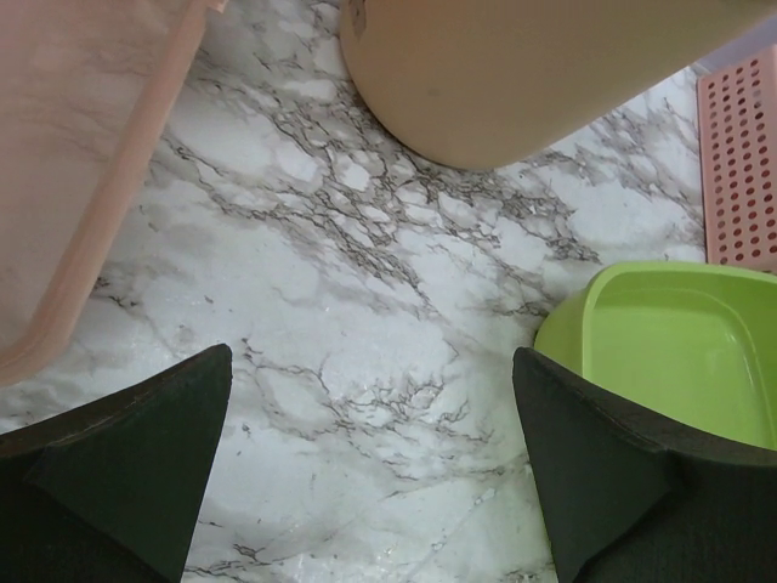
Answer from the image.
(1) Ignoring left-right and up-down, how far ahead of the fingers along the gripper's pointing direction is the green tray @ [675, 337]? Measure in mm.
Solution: Something like 197 mm.
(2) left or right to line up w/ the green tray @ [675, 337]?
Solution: Right, judging by the image.
